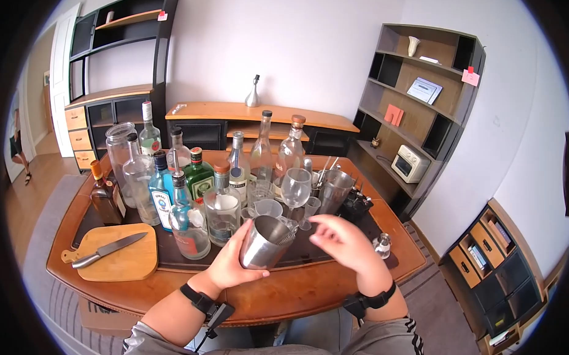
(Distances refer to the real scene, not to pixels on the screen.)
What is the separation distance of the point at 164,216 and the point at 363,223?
648 millimetres

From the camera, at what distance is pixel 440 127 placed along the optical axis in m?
1.29

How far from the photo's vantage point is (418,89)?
1366mm

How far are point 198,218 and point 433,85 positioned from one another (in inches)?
79.79

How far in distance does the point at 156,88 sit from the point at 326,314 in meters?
1.86

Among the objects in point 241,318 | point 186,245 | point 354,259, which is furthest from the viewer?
point 186,245

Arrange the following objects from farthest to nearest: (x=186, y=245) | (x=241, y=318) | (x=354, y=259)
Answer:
(x=186, y=245) > (x=241, y=318) > (x=354, y=259)

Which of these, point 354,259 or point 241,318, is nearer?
point 354,259

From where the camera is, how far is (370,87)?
1808 mm

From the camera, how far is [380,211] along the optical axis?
2.302 feet

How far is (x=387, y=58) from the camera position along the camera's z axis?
1494mm

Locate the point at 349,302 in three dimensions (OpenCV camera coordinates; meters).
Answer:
(0.123, 0.244, 0.292)

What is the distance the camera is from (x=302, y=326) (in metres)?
0.46

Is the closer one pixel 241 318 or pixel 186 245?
pixel 241 318

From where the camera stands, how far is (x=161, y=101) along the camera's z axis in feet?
4.42

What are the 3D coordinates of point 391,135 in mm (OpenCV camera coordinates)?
(1236, -480, 1901)

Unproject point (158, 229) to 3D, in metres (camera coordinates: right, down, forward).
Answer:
(-0.371, 0.154, 0.449)

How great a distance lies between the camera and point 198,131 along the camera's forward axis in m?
1.43

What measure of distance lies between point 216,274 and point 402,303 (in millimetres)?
388

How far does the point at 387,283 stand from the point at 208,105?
1666 mm

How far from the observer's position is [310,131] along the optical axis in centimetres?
169.1

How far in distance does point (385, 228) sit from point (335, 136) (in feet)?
4.37
